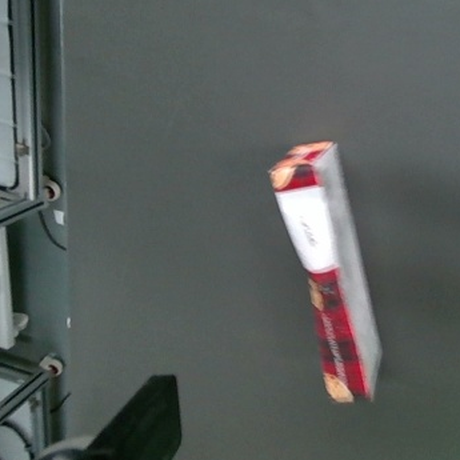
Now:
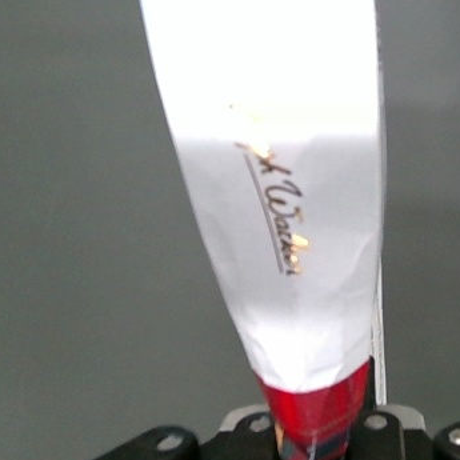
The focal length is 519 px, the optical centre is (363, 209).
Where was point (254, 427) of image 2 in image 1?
on the gripper
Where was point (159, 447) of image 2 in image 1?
on the gripper
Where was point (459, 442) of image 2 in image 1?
on the gripper
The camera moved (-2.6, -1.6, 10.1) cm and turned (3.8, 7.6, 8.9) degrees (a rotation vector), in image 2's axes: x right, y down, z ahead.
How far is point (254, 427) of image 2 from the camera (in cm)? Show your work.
Match in image 1: it moves with the camera, so can't triangulate
Estimated depth ≈ 11.5 cm
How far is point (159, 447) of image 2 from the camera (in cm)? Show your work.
Match in image 1: it moves with the camera, so can't triangulate
Estimated depth ≈ 10.6 cm
